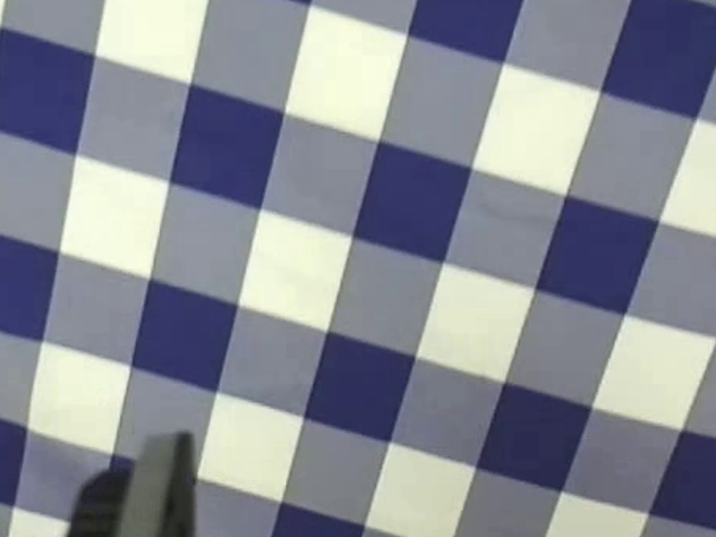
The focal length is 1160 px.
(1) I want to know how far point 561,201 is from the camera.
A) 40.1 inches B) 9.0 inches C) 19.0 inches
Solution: C
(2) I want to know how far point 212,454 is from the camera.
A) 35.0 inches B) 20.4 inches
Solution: B
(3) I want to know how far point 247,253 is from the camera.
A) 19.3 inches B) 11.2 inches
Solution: A
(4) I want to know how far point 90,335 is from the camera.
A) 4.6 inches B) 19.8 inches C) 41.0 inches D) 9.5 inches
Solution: B
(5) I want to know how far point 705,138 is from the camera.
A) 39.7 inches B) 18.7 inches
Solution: B
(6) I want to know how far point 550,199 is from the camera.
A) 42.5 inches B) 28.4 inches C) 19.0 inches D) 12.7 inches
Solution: C
